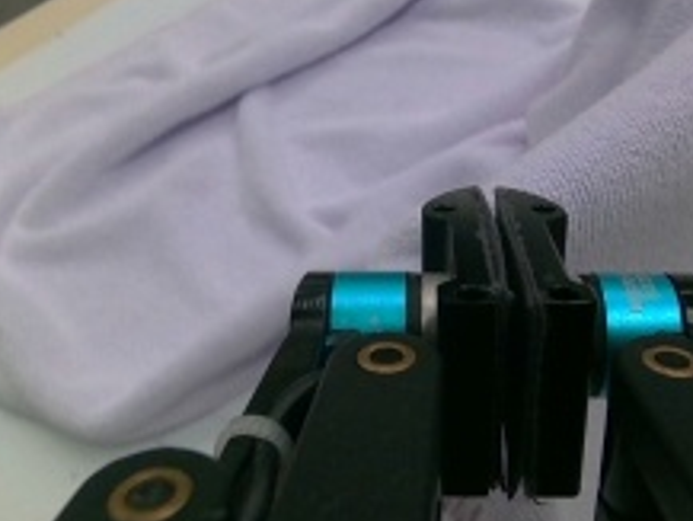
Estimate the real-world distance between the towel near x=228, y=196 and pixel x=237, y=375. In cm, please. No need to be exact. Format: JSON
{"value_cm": 10}
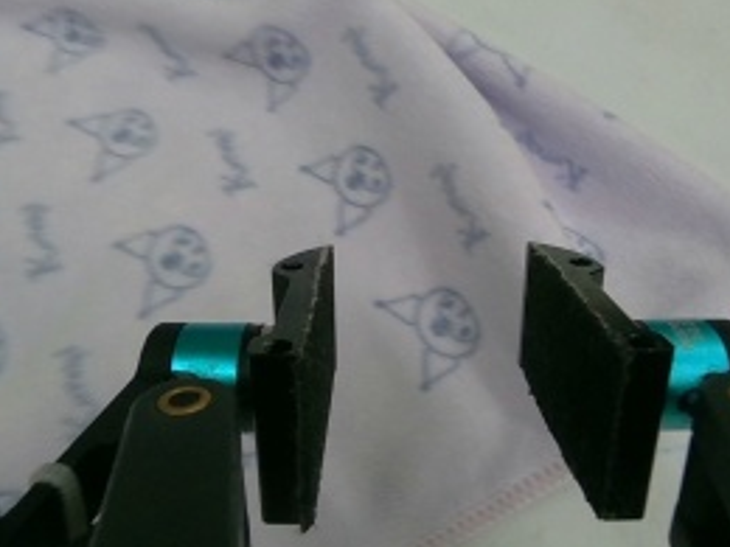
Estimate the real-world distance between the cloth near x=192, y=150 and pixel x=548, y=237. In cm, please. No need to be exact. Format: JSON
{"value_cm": 12}
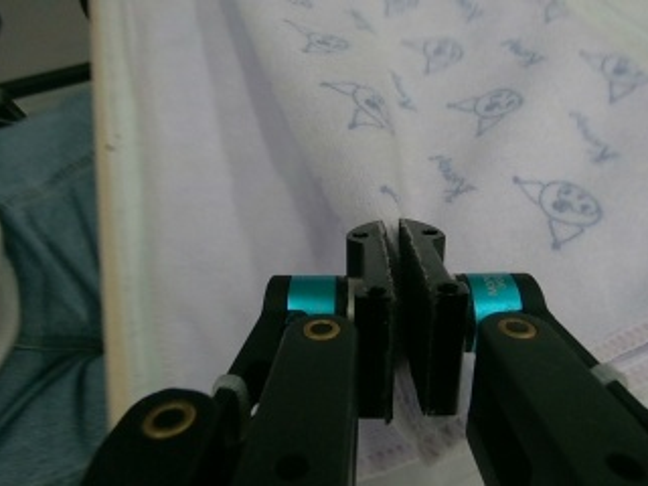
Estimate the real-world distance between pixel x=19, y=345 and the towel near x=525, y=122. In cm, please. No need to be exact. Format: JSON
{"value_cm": 31}
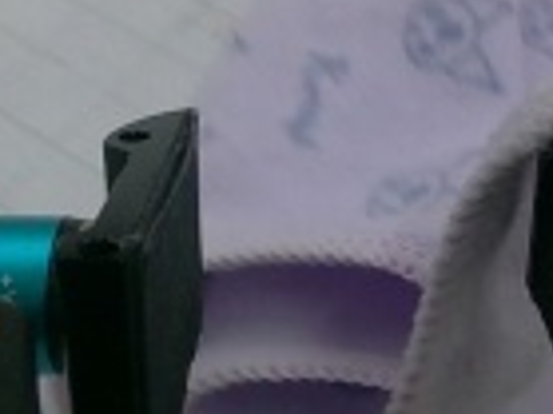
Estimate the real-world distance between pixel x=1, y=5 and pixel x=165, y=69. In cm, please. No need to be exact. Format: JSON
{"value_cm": 5}
